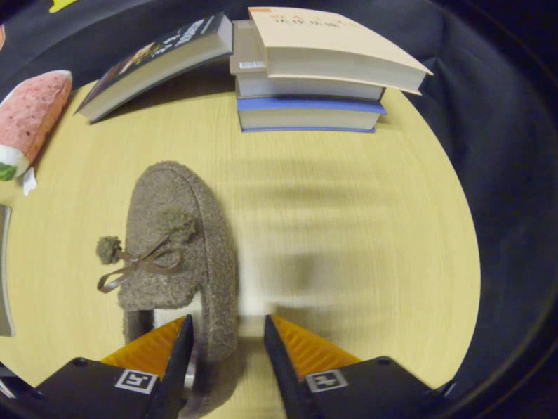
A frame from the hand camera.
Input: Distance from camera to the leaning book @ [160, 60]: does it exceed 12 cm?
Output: yes
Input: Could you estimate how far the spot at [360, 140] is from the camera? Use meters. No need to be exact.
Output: About 0.25 m from the camera.
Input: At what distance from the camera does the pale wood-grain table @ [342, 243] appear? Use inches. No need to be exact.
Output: About 7 in from the camera.
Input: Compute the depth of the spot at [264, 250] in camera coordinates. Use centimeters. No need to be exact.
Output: I'd estimate 18 cm.
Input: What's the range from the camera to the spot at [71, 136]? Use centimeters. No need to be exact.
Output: The camera is 24 cm from the spot at [71, 136].
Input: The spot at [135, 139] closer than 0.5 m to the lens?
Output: yes
